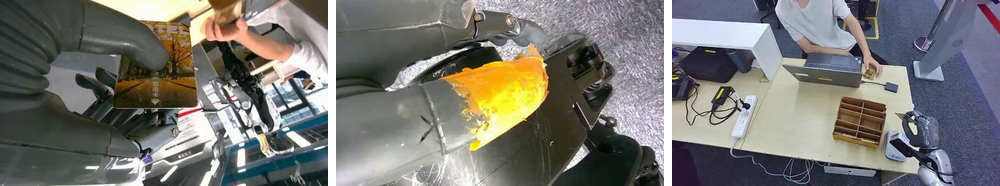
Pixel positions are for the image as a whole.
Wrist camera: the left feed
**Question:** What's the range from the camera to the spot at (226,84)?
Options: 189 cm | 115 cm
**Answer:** 189 cm

